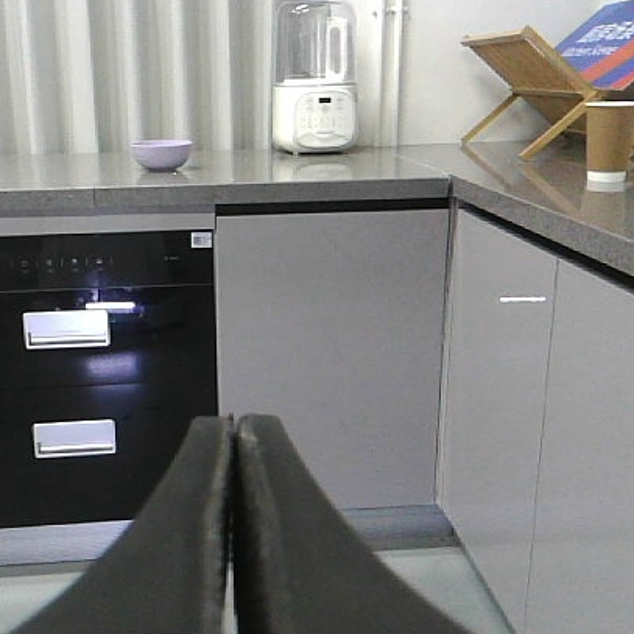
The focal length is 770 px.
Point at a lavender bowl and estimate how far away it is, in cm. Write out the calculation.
Position in the image: (159, 153)
Opposite edges: (133, 155), (189, 155)
Apparent size = 189 − 133 = 56 px
Actual size ≈ 11.6 cm
Depth = focal length × actual size / apparent size = 770 × 11.6 / 56 = 159.5 cm
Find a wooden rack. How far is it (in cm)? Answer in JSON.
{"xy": [560, 80], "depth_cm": 161.9}
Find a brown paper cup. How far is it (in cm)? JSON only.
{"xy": [612, 140], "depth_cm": 131.8}
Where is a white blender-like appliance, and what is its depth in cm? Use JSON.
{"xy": [313, 80], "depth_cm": 184.5}
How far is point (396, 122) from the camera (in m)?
2.03
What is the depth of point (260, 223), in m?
1.47
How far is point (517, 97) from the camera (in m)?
2.03
